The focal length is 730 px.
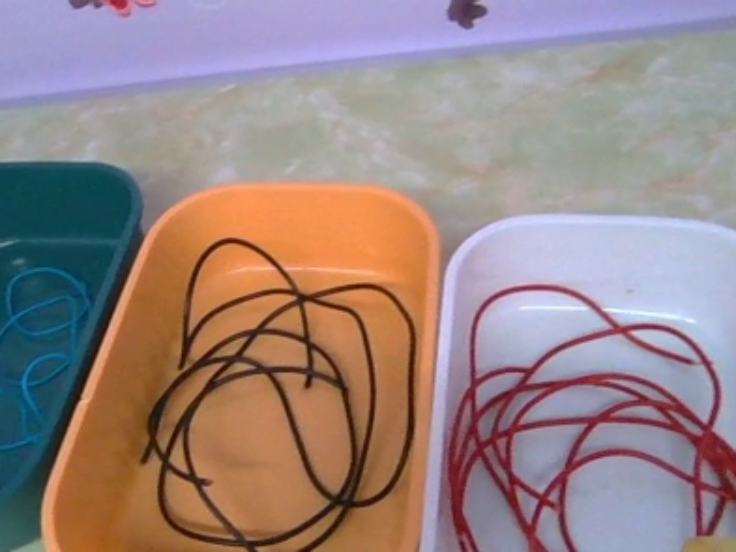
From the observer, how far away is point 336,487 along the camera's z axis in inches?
14.39

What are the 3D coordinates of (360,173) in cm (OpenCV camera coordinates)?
(-0.6, -7.3, 52.3)

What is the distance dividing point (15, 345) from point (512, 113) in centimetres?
38.3

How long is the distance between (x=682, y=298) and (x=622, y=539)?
131mm

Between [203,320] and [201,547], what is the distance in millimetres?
139

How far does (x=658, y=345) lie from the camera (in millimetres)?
403

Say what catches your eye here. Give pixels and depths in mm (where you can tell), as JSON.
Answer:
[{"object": "blue-teal cable", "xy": [27, 386]}, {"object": "orange tray", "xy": [111, 476], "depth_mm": 351}, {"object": "red cable", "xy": [588, 457]}, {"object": "black cable", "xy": [293, 423]}]

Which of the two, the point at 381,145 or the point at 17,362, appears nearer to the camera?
the point at 17,362

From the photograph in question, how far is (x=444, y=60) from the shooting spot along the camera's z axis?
23.70 inches

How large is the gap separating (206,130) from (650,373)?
0.36m

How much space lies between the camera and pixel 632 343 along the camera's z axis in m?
0.41

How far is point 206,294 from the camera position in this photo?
0.45 m

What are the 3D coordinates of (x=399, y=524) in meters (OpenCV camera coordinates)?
(0.015, 0.119, 0.347)

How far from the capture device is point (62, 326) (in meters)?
0.44

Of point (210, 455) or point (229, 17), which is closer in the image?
point (210, 455)

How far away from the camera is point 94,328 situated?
0.36 meters

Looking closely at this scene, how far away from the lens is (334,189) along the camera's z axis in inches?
16.43

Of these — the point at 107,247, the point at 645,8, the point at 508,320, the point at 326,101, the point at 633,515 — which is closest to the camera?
the point at 633,515
